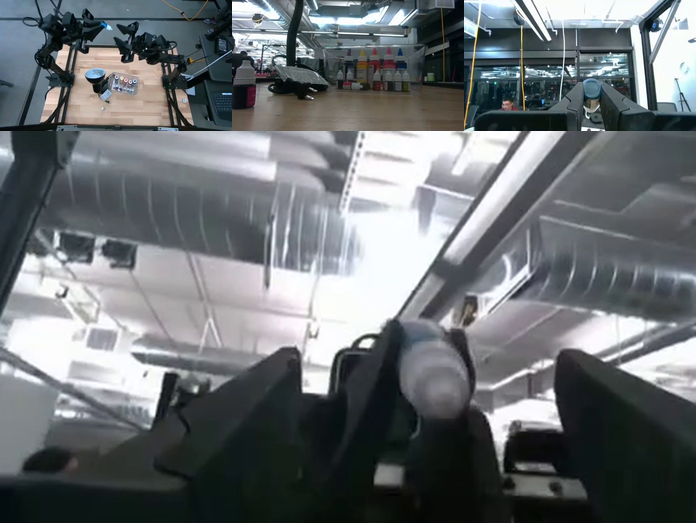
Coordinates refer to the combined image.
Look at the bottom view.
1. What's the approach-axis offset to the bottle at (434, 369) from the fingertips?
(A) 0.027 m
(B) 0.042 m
(A) 0.027 m
